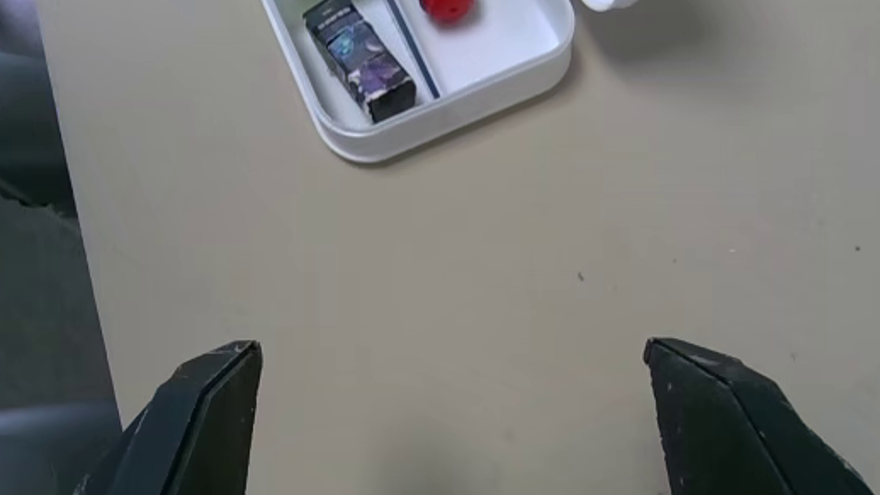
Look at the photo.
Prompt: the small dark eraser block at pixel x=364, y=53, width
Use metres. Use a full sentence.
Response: The width of the small dark eraser block at pixel x=364, y=53 is 0.017 metres.

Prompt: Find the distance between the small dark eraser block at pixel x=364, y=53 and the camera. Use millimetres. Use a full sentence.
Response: The z-distance from the camera to the small dark eraser block at pixel x=364, y=53 is 209 millimetres.

